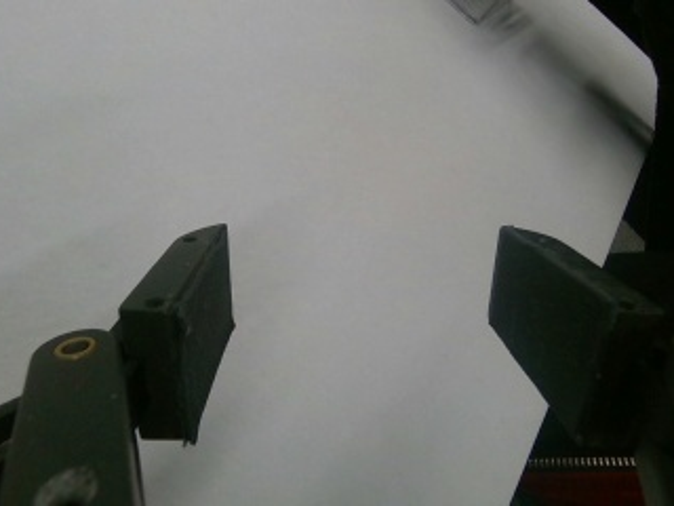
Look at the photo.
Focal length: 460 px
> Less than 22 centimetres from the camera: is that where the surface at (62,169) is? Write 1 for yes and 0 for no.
1
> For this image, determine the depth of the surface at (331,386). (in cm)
16.5 centimetres.
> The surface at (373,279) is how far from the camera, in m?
0.196 metres.
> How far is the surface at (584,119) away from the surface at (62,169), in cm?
36.0 centimetres.
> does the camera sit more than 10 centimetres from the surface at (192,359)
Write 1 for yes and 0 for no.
0
